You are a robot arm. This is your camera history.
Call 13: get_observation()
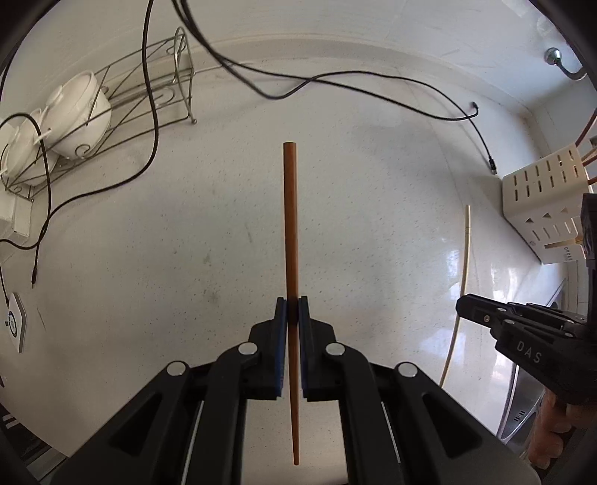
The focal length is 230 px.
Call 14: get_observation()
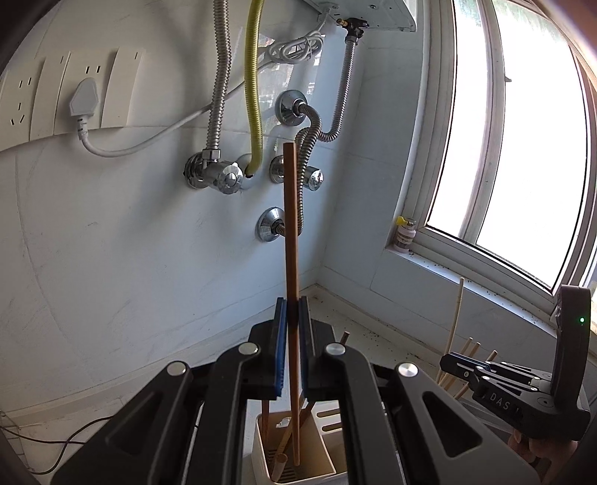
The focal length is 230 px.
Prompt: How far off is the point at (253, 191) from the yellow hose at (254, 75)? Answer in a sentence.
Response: The Euclidean distance from the yellow hose at (254, 75) to the point at (253, 191) measures 0.180 m.

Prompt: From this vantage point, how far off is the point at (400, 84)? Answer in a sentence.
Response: In camera coordinates, the point at (400, 84) has a depth of 0.370 m.

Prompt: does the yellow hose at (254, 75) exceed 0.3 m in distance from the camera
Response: no

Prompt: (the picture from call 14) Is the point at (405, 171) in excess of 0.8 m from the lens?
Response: no

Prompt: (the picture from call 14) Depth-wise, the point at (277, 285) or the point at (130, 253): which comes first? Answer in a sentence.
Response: Measured from the camera, the closer of the point at (277, 285) and the point at (130, 253) is the point at (130, 253).

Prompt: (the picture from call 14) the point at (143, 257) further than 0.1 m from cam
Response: yes

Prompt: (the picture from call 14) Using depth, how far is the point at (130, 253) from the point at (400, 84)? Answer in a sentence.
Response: The vector from the point at (130, 253) to the point at (400, 84) has a length of 0.589 m.

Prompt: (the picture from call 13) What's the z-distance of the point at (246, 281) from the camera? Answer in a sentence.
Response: From the lens, the point at (246, 281) is about 0.195 m away.

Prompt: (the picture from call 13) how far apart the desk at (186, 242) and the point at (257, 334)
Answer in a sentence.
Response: The straight-line distance between the desk at (186, 242) and the point at (257, 334) is 0.137 m.

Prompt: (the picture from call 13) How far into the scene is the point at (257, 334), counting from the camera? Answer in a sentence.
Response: The point at (257, 334) has a depth from the camera of 0.092 m.

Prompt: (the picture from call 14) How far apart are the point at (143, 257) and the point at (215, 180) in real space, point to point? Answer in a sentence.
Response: The actual distance between the point at (143, 257) and the point at (215, 180) is close to 0.140 m.

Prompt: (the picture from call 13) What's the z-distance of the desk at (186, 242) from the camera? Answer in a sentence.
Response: Relative to the camera, the desk at (186, 242) sits at a depth of 0.193 m.

